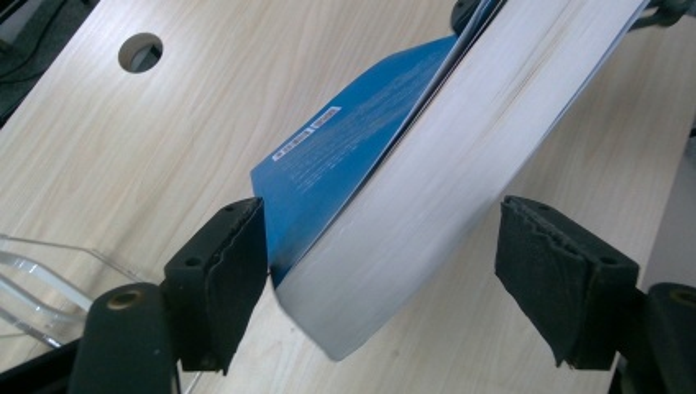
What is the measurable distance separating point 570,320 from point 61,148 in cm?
44.5

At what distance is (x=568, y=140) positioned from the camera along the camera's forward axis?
317 millimetres

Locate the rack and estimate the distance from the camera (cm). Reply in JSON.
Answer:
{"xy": [50, 271], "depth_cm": 32.0}

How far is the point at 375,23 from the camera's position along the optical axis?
36.4 cm

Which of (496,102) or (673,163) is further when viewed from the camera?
(673,163)

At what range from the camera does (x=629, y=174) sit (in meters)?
0.30

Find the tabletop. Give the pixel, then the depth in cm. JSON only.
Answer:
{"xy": [164, 140], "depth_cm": 34.9}

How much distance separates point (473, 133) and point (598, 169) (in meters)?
0.28

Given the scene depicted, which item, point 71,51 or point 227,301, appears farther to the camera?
point 71,51

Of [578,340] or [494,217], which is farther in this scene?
[494,217]

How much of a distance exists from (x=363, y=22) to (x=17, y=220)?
1.285ft

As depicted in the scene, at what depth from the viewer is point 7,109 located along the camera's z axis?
111.5 cm

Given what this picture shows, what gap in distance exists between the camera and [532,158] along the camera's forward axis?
0.32 m

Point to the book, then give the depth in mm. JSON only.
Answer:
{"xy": [427, 164], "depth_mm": 94}

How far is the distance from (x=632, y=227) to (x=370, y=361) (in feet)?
0.80

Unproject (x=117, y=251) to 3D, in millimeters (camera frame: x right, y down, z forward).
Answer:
(-212, 50, 324)

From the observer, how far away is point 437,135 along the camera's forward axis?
3.71 inches

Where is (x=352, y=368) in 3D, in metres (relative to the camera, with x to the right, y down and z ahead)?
(0.003, 0.137, 0.284)

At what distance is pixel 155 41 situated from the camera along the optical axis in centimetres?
38.6

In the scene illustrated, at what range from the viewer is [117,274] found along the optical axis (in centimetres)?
31.9
